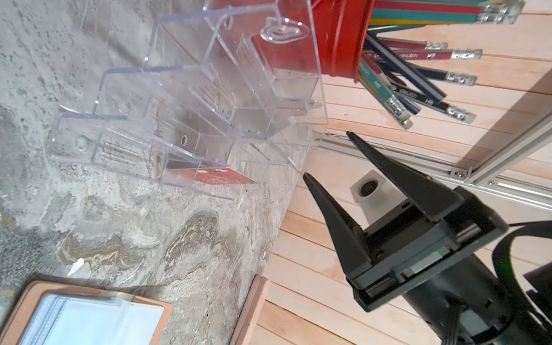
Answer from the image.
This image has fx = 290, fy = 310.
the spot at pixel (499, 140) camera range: 69.1 cm.
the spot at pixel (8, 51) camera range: 10.6 cm.
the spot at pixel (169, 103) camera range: 21.6 cm.
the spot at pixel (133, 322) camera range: 22.0 cm.
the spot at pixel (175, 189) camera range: 25.2 cm.
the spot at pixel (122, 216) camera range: 19.4 cm.
